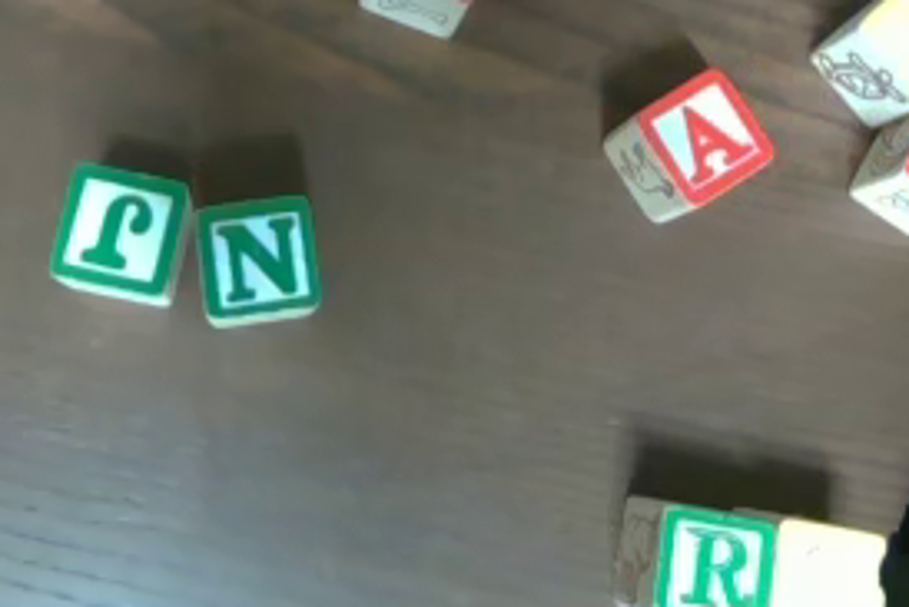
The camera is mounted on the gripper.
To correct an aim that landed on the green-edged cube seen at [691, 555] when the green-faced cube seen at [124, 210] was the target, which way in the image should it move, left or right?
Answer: Left
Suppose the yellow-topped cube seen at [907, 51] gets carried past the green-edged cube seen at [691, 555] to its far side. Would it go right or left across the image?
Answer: Left
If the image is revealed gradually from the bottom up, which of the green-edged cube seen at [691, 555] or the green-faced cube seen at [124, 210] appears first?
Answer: The green-edged cube
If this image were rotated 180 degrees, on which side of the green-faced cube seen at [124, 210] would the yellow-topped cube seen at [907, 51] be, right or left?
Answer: Left
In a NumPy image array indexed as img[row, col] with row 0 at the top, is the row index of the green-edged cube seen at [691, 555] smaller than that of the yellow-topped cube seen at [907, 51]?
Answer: No
